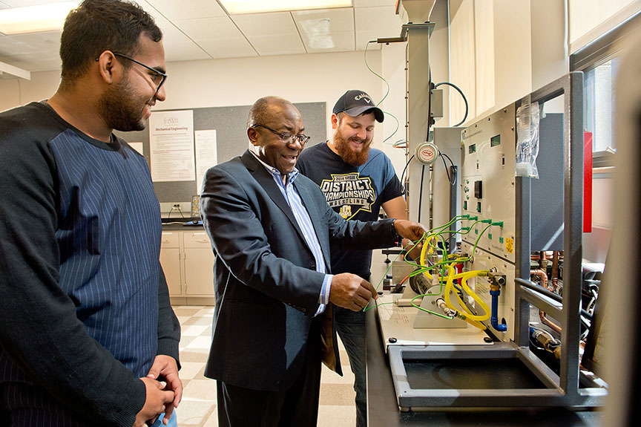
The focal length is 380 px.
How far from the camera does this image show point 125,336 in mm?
864

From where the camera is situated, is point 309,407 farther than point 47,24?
No

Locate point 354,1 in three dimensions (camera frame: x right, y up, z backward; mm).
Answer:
(283, 1774, -3152)

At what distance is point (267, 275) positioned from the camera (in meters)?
1.13

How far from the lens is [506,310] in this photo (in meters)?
1.07

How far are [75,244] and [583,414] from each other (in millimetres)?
1116

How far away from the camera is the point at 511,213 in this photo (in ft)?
3.45

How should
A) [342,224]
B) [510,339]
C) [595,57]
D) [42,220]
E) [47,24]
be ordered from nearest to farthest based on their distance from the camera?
1. [42,220]
2. [510,339]
3. [342,224]
4. [595,57]
5. [47,24]

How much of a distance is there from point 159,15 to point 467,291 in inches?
137

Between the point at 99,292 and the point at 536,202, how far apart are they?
118 cm

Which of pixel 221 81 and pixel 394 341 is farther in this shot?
pixel 221 81

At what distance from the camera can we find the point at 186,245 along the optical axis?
424 cm

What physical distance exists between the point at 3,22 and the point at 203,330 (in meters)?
3.25

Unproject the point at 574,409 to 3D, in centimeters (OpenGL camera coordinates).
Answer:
(54, -42, -80)

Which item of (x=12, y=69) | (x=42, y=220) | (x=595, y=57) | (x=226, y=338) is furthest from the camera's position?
(x=12, y=69)

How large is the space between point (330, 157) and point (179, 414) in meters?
1.75

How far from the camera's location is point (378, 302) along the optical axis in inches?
54.8

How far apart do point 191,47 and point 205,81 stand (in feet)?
1.73

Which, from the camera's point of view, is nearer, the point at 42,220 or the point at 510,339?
the point at 42,220

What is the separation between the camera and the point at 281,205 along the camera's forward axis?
1.31 m

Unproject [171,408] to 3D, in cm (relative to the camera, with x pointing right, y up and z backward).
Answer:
(-38, -50, -96)

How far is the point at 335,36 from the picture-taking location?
12.7ft

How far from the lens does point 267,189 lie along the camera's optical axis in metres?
1.30
